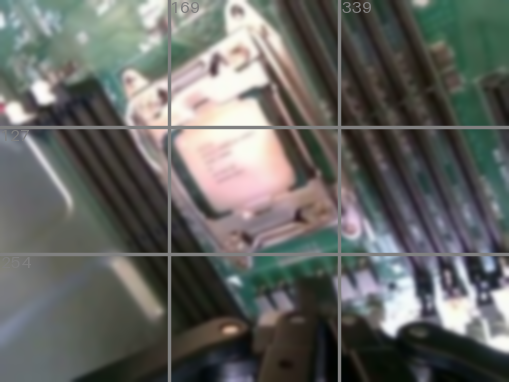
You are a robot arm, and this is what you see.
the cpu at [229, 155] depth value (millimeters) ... 166
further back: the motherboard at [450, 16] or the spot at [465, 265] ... spot at [465, 265]
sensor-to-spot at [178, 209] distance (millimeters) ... 200
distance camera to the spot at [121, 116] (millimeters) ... 187
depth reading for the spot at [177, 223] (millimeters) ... 197
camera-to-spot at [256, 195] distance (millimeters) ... 171
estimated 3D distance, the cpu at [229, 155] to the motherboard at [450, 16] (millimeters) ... 94
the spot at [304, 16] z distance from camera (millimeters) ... 138
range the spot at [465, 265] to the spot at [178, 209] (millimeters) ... 128
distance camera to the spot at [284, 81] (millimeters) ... 150
